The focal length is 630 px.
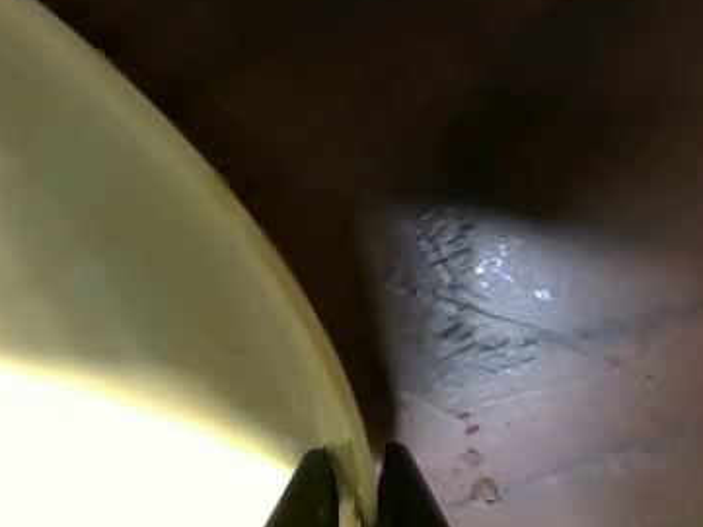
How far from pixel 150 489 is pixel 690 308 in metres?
0.08

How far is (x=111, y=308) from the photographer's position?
0.08 m

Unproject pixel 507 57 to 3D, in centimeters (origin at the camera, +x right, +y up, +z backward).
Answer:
(1.7, 2.2, -6.7)

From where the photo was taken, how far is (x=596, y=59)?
6.7cm

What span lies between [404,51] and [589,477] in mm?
72

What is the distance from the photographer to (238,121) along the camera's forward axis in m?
0.07

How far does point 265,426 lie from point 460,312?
0.104 ft

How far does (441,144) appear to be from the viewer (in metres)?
0.07

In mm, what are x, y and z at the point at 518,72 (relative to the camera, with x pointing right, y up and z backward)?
(18, 20, -68)

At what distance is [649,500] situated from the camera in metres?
0.10

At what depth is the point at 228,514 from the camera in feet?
0.32

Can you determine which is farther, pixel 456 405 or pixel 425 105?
pixel 456 405

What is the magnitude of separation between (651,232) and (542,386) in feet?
0.09

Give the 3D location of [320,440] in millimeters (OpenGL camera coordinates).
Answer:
(-4, -25, -90)

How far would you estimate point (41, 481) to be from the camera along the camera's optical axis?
97mm

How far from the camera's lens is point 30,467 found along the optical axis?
9.5 cm

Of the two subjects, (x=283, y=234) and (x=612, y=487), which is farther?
(x=612, y=487)

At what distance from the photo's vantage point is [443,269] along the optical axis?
0.264ft

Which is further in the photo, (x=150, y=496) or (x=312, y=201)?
(x=150, y=496)

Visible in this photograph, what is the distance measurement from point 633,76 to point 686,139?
0.40 inches

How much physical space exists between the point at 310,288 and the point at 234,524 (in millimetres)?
44
